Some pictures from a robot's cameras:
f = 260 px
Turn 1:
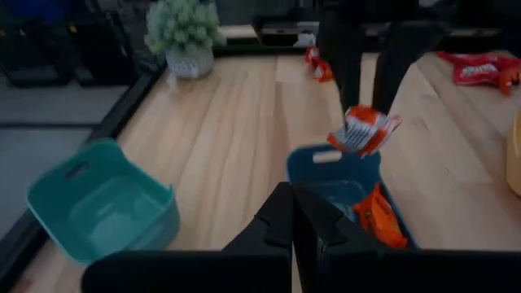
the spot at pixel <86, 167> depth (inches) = 12.7
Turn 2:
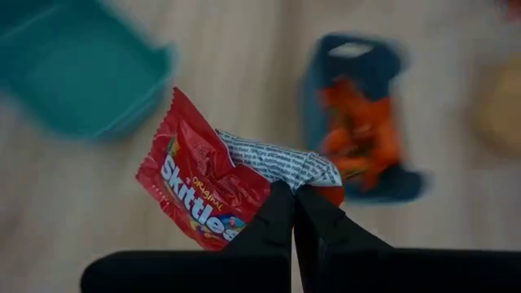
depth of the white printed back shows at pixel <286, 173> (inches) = 4.1
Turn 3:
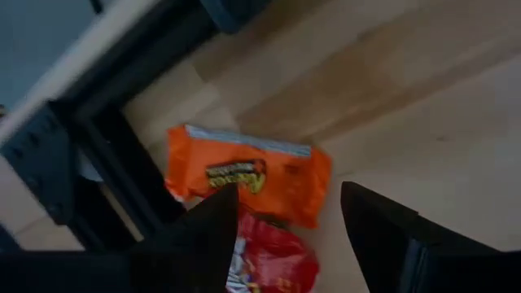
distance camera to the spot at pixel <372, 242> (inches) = 3.2
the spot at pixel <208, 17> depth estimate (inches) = 3.9
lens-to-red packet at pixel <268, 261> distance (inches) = 5.0
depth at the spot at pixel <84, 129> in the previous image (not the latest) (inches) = 8.7
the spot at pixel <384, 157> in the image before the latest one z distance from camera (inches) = 9.7
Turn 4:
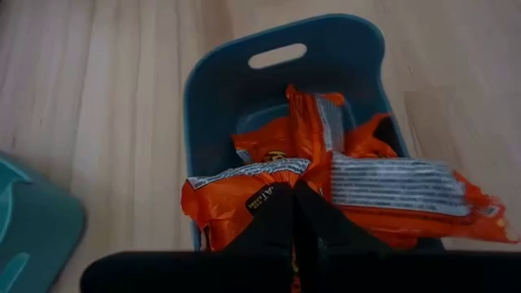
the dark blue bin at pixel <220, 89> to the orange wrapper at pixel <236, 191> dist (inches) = 2.9
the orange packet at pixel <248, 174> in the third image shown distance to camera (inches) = 5.1
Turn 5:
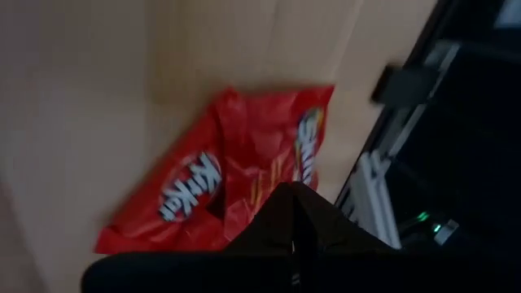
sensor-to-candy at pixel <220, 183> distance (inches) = 4.7
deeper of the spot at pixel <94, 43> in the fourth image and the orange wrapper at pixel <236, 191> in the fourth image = spot at pixel <94, 43> in the fourth image
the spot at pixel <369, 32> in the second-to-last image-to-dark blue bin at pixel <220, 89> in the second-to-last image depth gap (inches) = 1.1
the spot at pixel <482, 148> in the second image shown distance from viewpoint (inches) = 13.2
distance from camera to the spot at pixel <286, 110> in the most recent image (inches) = 4.6
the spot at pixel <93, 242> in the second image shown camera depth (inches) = 8.1
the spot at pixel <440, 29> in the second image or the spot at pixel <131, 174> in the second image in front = spot at pixel <131, 174> in the second image
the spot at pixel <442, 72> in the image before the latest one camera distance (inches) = 6.8
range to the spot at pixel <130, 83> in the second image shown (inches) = 9.5
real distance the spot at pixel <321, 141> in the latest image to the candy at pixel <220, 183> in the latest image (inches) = 2.3
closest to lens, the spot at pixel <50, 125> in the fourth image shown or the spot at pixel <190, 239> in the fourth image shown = spot at pixel <190, 239> in the fourth image shown
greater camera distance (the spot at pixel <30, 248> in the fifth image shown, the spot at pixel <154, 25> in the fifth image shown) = spot at pixel <30, 248> in the fifth image shown
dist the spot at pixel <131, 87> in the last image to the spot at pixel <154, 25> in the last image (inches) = 0.9
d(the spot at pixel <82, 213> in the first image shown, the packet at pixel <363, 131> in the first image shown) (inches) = 13.0
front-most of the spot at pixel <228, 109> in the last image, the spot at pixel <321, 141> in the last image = spot at pixel <228, 109> in the last image
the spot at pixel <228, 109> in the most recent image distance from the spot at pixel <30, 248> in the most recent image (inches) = 3.8
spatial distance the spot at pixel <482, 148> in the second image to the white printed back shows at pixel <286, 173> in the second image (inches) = 14.1
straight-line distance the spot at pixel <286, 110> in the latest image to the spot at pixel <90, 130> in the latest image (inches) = 3.0
